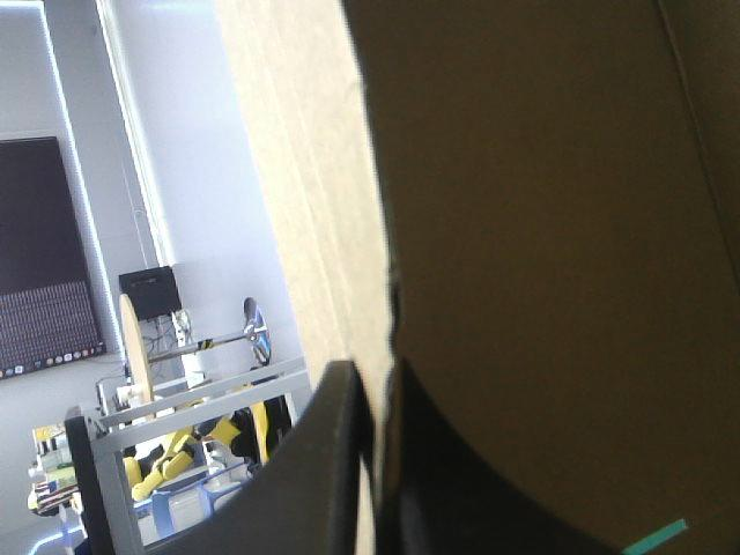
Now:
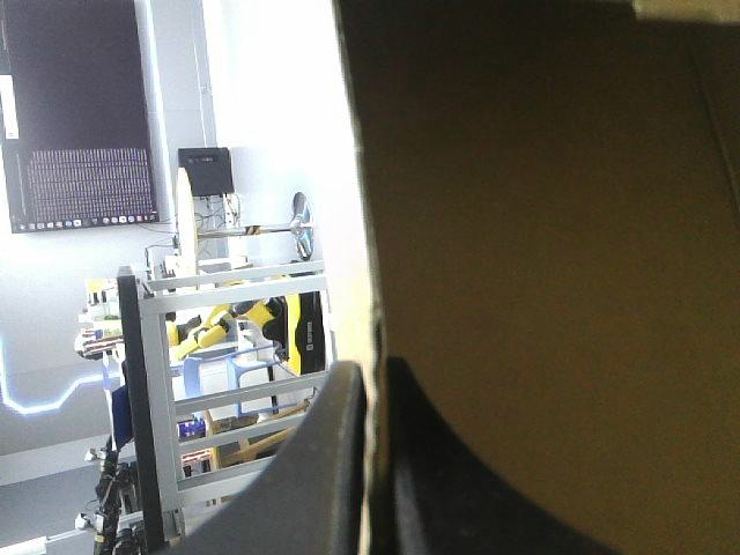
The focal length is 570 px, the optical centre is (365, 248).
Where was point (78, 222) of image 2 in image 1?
[19, 368]
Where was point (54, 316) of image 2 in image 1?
[3, 475]
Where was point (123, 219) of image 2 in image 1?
[68, 356]
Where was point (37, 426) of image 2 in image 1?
out of view
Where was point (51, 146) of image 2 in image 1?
out of view
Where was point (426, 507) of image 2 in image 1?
on the gripper
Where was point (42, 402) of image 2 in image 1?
out of view
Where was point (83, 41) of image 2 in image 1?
[9, 185]
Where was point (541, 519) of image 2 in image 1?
on the gripper
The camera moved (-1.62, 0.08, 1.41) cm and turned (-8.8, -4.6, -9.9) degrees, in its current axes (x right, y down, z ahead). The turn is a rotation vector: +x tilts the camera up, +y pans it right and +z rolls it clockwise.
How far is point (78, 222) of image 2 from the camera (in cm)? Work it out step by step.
Match in image 1: (19, 368)
Lens distortion: small
Without the rotation = (19, 368) rotated by (8.8, 4.6, 9.9) degrees = (75, 222)
Parallax in x = 75 - 78 = -3 px, too small to triangulate
Depth ≈ 433.8 cm
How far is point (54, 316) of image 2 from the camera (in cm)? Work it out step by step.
Match in image 1: (3, 475)
Lens distortion: small
Without the rotation = (3, 475) rotated by (8.8, 4.6, 9.9) degrees = (53, 316)
Parallax in x = 53 - 54 = -1 px, too small to triangulate
Depth ≈ 432.7 cm
